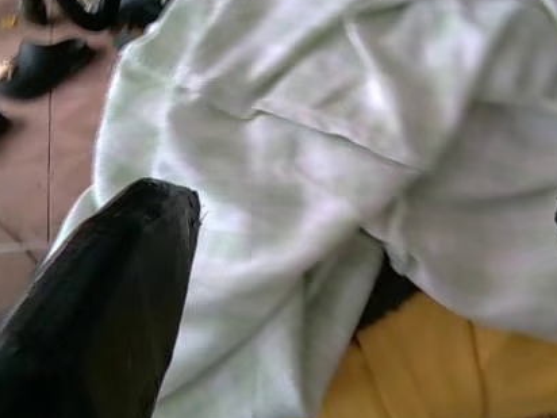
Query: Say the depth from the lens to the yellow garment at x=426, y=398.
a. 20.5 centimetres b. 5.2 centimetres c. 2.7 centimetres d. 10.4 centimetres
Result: a
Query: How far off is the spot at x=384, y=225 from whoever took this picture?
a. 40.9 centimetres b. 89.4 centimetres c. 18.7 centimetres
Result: c
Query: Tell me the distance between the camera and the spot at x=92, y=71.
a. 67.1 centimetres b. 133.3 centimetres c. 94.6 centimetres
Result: b
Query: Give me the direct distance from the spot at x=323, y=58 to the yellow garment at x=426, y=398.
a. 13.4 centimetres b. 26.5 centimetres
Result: a
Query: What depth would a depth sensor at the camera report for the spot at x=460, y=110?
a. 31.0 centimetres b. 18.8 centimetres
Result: b
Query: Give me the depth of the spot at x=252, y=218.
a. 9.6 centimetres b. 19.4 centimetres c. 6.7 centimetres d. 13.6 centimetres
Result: b
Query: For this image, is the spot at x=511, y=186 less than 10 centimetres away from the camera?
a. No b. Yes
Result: a
